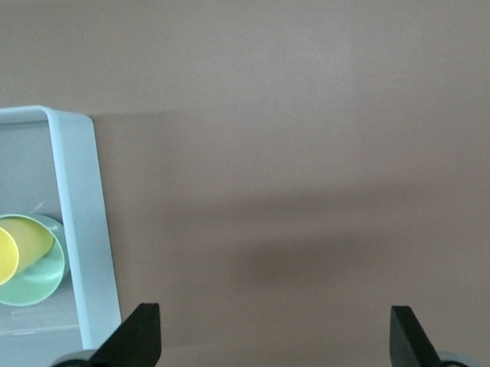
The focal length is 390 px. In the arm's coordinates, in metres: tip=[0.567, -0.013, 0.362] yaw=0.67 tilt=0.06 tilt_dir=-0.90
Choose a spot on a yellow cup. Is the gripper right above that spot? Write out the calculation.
Yellow cup: at (11, 242)
Going straight down, the gripper lands at: (294, 170)
Error right in the image: about -0.328 m
Error up in the image: about -0.061 m
Image right, in the arm's axes = (cos(yaw), sin(yaw)) = (cos(0.67), sin(0.67)) = (0.784, 0.621)
Image up, in the arm's axes = (-sin(yaw), cos(yaw)) = (-0.621, 0.784)
Move = error right * image right + error up * image up = -0.328 * (0.784, 0.621) + (-0.061) * (-0.621, 0.784) = (-0.219, -0.252) m
Target = tip + move = (0.567, -0.013) + (-0.219, -0.252) = (0.348, -0.265) m
Length of the move = sqrt((-0.219)^2 + (-0.252)^2) = 0.334 m
Lined up (within 0.02 m)? 0.334 >= 0.02, so no
